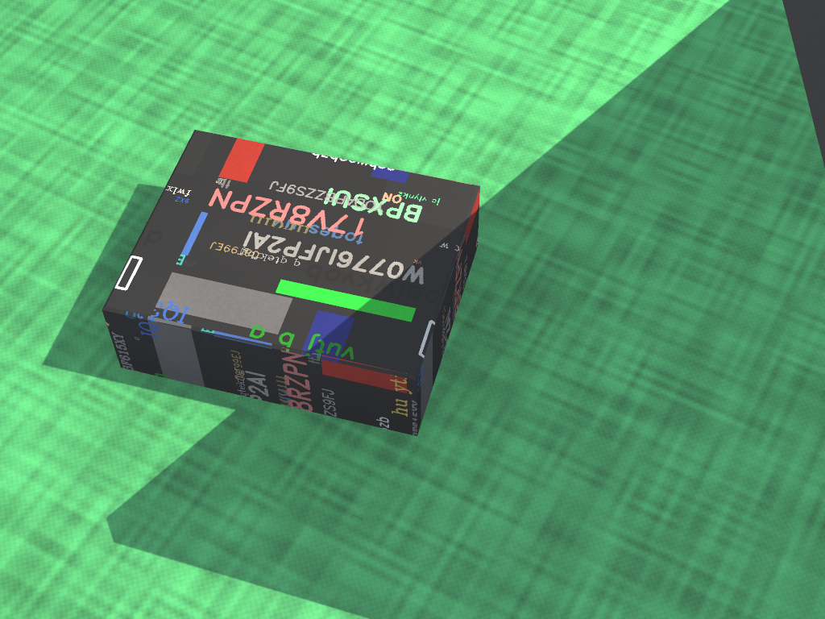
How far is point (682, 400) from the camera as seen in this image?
13.95 inches

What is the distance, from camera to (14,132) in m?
0.41

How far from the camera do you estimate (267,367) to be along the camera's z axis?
0.34 m

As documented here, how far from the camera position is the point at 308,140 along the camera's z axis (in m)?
0.41

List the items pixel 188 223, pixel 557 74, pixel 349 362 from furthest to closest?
pixel 557 74 > pixel 188 223 > pixel 349 362

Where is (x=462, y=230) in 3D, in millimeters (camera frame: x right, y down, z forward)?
(13, -21, 354)

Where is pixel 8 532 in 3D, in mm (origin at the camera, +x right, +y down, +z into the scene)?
(-100, 55, 333)

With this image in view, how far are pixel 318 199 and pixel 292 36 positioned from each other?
10.0cm

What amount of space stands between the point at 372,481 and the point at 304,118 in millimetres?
131

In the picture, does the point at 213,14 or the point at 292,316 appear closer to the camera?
the point at 292,316

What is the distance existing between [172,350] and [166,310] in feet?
0.04

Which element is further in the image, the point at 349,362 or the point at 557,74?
the point at 557,74

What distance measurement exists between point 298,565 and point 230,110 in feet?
0.52

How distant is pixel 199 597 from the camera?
0.32 meters

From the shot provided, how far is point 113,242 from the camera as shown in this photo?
38.9 cm

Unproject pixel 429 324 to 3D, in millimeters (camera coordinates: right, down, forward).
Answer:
(4, 4, 336)

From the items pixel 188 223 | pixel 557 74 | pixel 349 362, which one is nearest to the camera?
pixel 349 362

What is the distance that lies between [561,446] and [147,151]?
159 millimetres

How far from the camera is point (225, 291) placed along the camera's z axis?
0.34 m

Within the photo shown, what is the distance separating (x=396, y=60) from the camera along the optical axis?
1.420 ft

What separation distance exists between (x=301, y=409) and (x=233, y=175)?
6.7cm

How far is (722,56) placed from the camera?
0.43 meters
